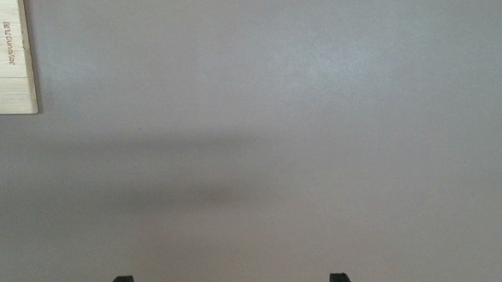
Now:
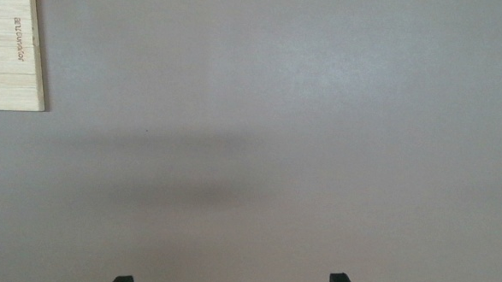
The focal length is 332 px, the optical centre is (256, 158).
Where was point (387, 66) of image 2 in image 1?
[375, 54]
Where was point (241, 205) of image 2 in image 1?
[236, 199]
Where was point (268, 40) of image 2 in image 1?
[255, 33]
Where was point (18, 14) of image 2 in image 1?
[7, 19]
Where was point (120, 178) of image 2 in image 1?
[114, 177]
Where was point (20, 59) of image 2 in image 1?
[11, 63]
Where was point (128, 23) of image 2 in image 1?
[116, 23]
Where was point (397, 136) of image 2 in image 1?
[388, 124]
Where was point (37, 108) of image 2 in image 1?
[30, 110]
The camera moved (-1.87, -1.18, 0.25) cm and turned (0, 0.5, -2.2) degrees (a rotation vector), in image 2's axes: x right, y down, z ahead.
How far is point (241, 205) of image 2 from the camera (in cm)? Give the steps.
In image 1: (236, 199)
Lens distortion: small
Corrected for the turn = (236, 199) rotated by (0, -0.5, 2.2) degrees = (232, 198)
Shift in x = 232 - 241 = -9 px, too small to triangulate
Depth by eye ~ 60.8 cm
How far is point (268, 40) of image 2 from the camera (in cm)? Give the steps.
In image 1: (255, 33)
Lens distortion: small
Corrected for the turn = (255, 33) rotated by (0, -0.5, 2.2) degrees = (257, 33)
Shift in x = 257 - 268 = -11 px
Pixels from centre = 257 - 256 = 1 px
Depth = (focal length * move right - pixels from centre * move ahead) / shift = (332 * (-1.87) - 1 * 0.25) / (-11) = (-620.84 - 0.25) / (-11) = -621.09 / (-11) = 56.5 cm
